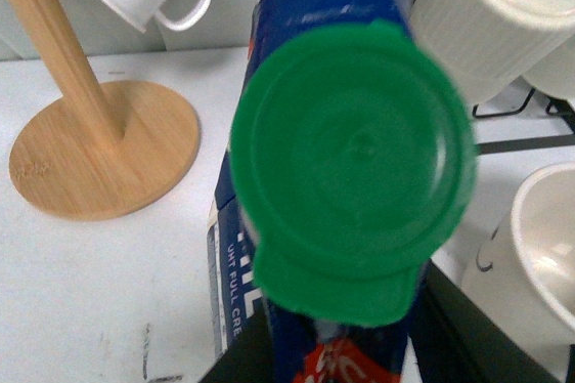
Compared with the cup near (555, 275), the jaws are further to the left in the image.
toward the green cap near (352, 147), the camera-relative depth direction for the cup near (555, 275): closer
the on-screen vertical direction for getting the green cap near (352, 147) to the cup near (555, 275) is down
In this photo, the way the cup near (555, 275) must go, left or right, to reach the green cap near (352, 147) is left.
